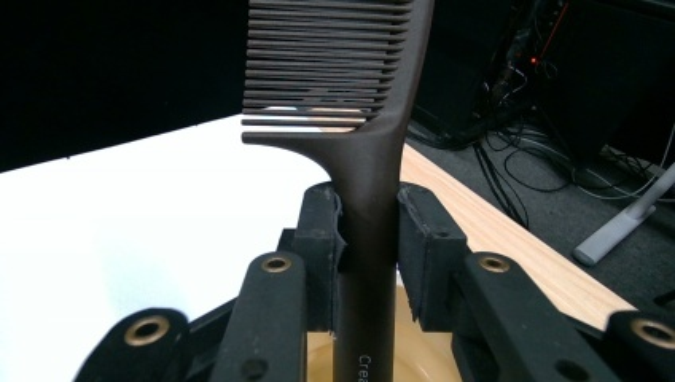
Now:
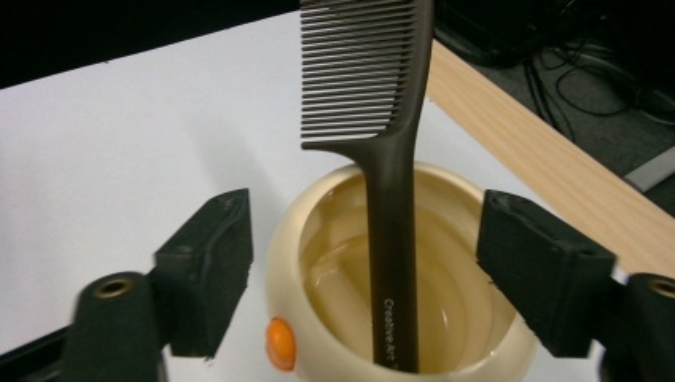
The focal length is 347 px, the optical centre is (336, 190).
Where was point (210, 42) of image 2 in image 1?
[179, 137]
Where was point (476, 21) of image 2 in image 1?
[428, 109]
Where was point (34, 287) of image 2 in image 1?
out of view
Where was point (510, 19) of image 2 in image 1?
[457, 109]
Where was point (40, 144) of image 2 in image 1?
out of view
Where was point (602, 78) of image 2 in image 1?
[542, 158]
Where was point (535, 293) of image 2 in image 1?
on the gripper
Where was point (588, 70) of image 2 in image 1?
[529, 152]
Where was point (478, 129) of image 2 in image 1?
hidden
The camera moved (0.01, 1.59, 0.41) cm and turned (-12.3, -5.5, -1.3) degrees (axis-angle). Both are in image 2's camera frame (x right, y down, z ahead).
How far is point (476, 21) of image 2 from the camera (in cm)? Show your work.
Same point in image 1: (428, 109)
Lens distortion: small
Corrected for the turn = (428, 109) rotated by (12.3, 5.5, 1.3) degrees = (477, 23)
Disparity in y = 23 - 21 = 2 px, too small to triangulate
Depth ≈ 142.1 cm
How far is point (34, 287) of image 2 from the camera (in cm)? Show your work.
Same point in image 1: out of view, so can't triangulate
Depth ≈ 21.1 cm
